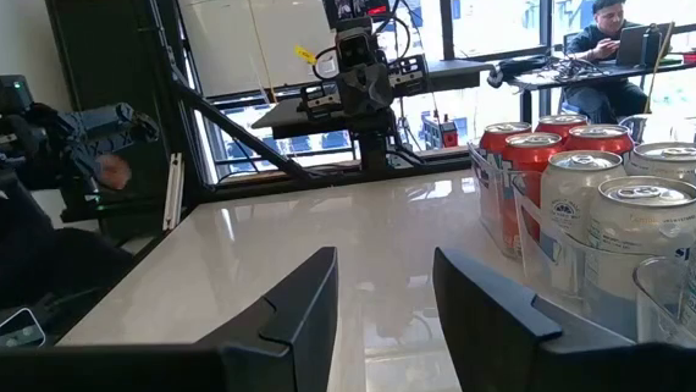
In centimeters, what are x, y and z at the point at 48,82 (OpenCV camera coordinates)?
(-175.3, -66.3, 231.7)

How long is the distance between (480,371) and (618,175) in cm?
26.6

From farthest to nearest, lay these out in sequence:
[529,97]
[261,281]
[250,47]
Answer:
[250,47], [529,97], [261,281]

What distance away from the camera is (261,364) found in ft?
0.150

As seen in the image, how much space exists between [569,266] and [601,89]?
2728 mm

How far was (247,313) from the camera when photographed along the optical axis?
6.9 cm

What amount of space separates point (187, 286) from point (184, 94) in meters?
0.401

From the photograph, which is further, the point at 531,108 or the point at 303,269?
the point at 531,108

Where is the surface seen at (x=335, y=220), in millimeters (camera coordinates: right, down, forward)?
(-18, 36, 581)

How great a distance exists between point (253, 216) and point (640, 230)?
528mm

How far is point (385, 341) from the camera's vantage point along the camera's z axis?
329mm

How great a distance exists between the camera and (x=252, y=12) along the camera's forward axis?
9.412 ft

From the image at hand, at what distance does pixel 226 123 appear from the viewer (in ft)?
2.440

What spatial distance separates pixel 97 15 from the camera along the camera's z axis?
2.241 meters

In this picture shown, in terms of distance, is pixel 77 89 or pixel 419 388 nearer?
pixel 419 388

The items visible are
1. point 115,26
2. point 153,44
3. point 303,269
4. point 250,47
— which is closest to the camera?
point 303,269

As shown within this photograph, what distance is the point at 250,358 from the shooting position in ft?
0.139

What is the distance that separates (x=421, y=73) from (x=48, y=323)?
550mm

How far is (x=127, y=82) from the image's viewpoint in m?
2.323

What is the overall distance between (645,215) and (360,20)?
0.461 metres

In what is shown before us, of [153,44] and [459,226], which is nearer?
[459,226]

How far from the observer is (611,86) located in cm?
251.6

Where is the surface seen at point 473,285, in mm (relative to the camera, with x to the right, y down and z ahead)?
(25, 18, 79)
